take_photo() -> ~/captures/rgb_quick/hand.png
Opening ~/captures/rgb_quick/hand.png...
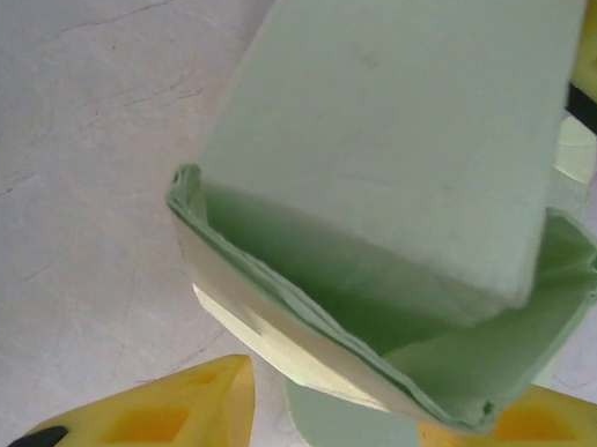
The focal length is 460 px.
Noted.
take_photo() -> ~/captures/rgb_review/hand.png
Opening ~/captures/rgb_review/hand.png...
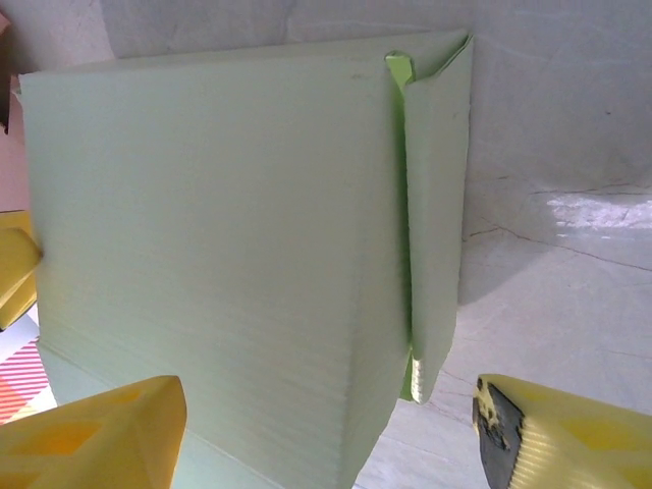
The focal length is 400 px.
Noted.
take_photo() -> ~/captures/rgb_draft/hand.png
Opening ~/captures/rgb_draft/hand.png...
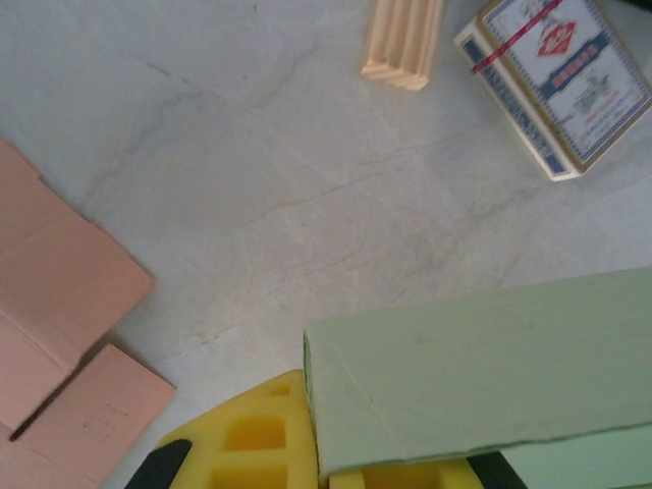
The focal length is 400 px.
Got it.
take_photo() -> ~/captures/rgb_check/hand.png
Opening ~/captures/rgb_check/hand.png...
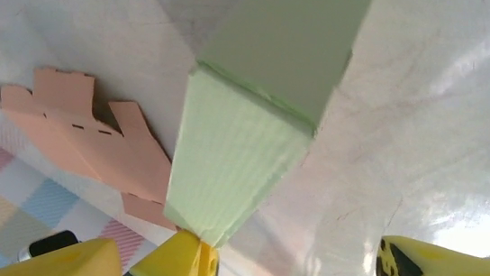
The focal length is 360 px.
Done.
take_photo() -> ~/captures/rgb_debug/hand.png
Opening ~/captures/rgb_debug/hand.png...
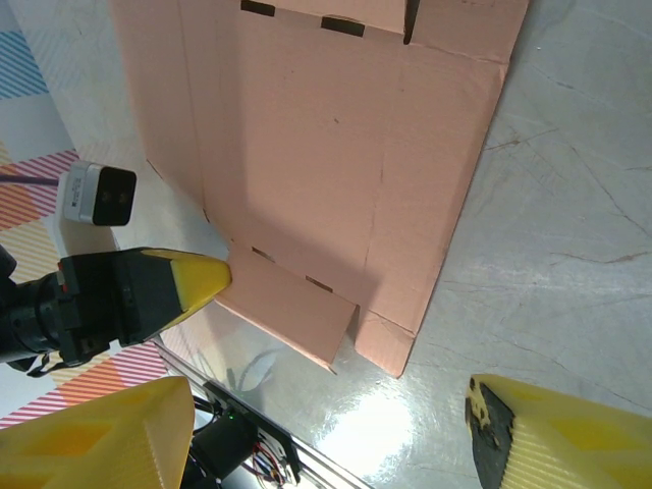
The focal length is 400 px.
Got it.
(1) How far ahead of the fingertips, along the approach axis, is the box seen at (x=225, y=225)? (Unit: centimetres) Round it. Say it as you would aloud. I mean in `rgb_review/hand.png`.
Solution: two centimetres
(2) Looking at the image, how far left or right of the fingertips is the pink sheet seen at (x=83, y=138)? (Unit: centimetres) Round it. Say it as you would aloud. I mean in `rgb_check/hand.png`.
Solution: left by twenty centimetres
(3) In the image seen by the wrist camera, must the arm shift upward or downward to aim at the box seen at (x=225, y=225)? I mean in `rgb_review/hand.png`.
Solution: up
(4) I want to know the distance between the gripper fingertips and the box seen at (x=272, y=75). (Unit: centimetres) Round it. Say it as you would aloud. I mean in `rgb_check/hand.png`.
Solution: five centimetres
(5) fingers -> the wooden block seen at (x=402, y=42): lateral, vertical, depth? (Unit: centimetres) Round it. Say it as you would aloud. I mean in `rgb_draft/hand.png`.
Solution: right by four centimetres / up by eight centimetres / forward by twelve centimetres
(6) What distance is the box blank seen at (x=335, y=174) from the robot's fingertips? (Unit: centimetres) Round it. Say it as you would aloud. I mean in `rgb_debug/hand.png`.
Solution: fourteen centimetres
